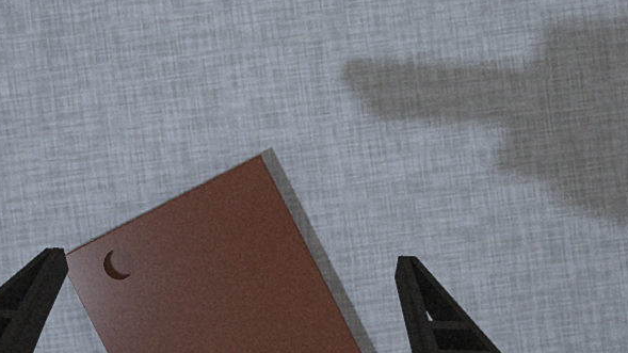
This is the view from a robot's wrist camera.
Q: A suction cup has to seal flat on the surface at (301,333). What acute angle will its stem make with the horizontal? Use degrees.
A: 90
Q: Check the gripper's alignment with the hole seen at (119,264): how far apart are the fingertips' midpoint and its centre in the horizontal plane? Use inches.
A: 3
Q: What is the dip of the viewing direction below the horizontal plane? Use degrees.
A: 83
